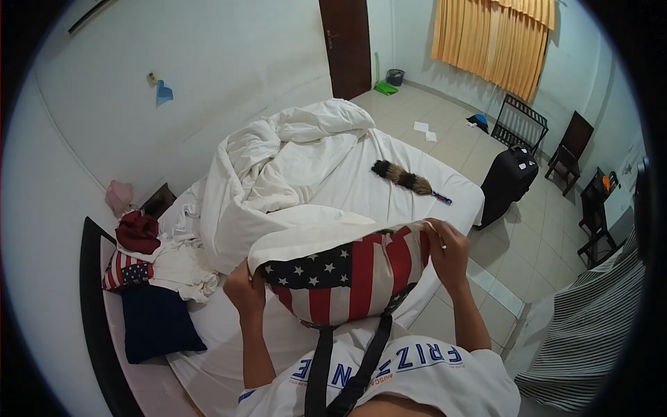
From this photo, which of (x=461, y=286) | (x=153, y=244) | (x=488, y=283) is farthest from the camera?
(x=488, y=283)

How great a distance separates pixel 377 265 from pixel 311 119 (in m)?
1.086

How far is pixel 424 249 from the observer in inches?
14.22

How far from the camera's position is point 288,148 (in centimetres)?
119.3

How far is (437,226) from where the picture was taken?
328mm

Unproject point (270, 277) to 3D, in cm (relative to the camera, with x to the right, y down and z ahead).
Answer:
(-10.4, 12.7, 38.4)

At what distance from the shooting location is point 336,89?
249.2 centimetres

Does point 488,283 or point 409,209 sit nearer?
point 409,209

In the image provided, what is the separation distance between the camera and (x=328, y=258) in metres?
0.374

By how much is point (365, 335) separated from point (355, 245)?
7.01 inches

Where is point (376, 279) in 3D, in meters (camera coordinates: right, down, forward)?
(0.092, 0.123, 0.361)

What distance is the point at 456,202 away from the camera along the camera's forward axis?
3.114 ft

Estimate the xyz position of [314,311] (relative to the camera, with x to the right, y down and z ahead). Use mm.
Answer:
(-23, 212, 414)

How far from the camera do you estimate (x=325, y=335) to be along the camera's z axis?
1.047 feet

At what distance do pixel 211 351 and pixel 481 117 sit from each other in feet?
11.405

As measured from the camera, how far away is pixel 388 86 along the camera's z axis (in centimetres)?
279.6

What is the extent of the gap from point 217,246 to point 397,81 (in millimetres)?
3408

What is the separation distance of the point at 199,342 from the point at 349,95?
123.07 inches

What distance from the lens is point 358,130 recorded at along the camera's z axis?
127.3cm

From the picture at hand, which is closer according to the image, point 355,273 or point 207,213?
point 355,273

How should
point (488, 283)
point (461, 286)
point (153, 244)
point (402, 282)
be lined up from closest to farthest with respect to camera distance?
1. point (461, 286)
2. point (402, 282)
3. point (153, 244)
4. point (488, 283)

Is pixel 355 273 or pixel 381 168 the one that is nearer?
pixel 355 273

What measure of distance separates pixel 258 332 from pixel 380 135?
128.2 cm
